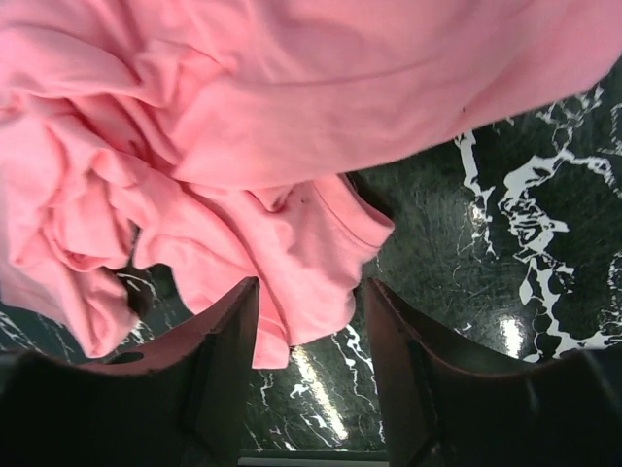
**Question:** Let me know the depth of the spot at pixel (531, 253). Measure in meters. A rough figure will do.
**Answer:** 0.20m

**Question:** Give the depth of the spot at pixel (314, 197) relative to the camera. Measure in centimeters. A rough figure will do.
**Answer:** 20cm

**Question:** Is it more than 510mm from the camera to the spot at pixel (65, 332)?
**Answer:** no

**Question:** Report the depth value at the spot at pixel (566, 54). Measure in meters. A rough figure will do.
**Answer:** 0.14m

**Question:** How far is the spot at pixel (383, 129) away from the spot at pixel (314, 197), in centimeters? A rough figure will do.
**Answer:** 5cm

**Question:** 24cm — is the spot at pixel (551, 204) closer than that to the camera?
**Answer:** yes

